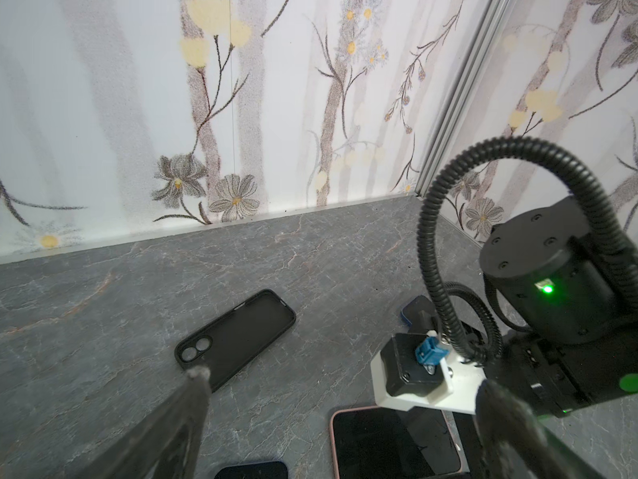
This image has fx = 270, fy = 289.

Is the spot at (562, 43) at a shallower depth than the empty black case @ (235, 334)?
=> no
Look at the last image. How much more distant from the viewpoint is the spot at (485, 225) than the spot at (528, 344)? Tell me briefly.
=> 534mm.
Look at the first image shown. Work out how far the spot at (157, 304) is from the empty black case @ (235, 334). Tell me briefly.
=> About 119mm, straight-line.
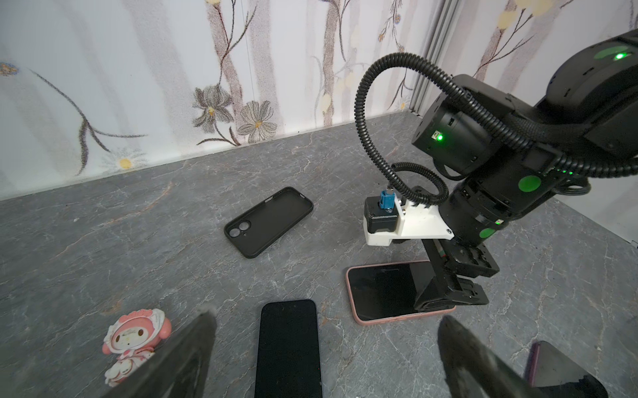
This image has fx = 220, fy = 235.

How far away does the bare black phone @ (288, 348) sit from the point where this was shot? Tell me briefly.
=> Estimated at 255mm.
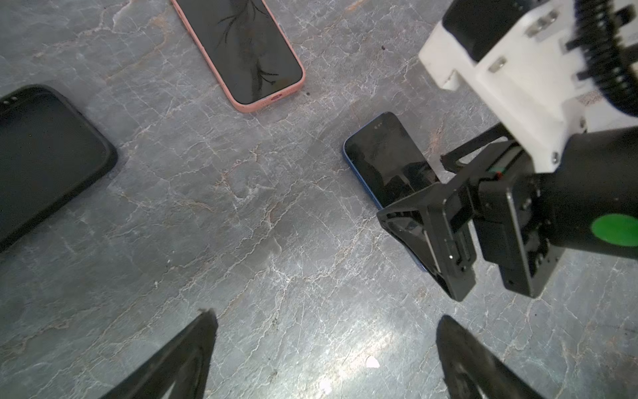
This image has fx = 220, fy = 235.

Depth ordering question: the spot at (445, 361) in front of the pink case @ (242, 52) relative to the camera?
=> yes
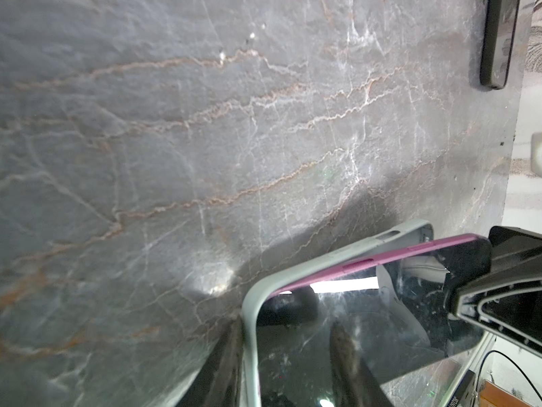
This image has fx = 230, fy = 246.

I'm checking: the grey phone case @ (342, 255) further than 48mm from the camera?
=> yes
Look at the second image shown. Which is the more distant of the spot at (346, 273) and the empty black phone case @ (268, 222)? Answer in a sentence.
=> The more distant is the empty black phone case @ (268, 222).
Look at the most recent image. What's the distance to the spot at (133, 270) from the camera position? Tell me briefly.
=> 77mm, roughly.
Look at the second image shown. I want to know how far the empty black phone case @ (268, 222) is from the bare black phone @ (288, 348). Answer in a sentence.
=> They're about 185mm apart.
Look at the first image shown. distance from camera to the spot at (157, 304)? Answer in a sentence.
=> The spot at (157, 304) sits about 396mm away.
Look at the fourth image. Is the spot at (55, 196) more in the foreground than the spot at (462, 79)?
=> yes
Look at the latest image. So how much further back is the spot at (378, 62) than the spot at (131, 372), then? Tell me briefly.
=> Looks like 50mm.
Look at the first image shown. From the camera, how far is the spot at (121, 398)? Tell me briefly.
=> 308mm or so.
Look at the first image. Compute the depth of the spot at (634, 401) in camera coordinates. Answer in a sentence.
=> That's 393mm.
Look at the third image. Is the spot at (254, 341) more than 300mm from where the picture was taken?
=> no
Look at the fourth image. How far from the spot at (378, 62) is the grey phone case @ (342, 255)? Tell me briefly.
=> roughly 109mm
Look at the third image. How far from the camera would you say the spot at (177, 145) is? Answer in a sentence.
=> The spot at (177, 145) sits about 181mm away.
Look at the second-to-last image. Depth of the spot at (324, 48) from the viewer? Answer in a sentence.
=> That's 233mm.
